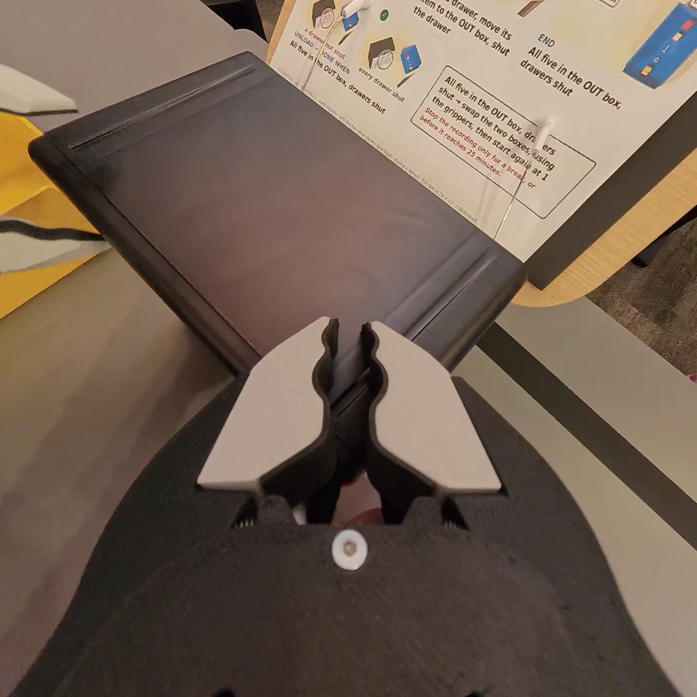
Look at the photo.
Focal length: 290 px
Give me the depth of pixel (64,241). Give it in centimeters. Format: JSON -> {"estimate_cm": 16.9}
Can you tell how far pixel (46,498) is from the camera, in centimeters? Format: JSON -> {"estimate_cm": 29.0}
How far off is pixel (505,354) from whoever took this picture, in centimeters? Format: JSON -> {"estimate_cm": 38.9}
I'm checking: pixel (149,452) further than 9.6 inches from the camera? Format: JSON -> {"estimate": true}
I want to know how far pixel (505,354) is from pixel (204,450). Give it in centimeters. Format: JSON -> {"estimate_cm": 40.1}
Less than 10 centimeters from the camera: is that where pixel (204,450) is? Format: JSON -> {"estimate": true}
